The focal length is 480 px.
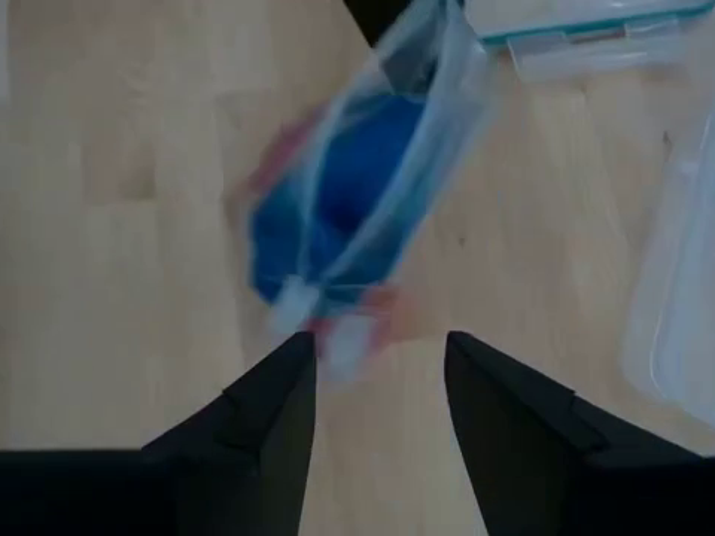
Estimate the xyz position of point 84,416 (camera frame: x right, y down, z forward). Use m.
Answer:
(-0.151, 0.082, 0.258)

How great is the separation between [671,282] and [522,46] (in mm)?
190

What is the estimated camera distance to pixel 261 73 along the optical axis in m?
0.320

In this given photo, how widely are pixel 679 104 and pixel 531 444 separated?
0.388m

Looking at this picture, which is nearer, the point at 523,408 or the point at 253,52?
the point at 523,408

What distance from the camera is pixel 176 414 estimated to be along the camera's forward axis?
10.42 inches

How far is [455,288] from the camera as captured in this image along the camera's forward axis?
0.306 metres

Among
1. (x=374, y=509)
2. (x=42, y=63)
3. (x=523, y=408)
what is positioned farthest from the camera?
(x=42, y=63)

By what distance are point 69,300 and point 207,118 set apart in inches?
5.51

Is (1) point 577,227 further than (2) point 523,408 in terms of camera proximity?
Yes

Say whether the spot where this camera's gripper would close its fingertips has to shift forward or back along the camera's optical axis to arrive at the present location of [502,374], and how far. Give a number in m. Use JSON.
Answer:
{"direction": "back", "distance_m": 0.026}

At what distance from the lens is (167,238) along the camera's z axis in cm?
28.8

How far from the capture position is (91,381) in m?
0.263

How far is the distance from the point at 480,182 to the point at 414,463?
182 millimetres

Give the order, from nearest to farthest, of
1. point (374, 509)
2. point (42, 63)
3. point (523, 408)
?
1. point (523, 408)
2. point (374, 509)
3. point (42, 63)

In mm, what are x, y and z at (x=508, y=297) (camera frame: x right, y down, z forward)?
(95, 18, 310)

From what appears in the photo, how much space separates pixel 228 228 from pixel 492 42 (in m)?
0.226

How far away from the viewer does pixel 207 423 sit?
0.063 metres

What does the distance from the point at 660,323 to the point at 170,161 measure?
329 mm

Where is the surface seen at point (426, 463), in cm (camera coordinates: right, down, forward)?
(3.9, 11.1, 27.6)

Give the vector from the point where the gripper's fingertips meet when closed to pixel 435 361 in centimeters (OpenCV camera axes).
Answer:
(4.1, 3.7, 18.5)

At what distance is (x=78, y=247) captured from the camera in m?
0.279

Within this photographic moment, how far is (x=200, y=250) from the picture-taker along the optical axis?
0.289 m

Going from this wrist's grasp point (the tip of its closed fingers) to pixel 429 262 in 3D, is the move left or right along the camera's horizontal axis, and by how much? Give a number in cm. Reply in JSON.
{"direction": "right", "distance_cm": 4.0}

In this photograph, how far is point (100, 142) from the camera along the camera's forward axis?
0.967 feet

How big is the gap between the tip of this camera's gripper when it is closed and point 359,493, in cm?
19.0

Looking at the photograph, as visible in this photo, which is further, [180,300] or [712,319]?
[712,319]
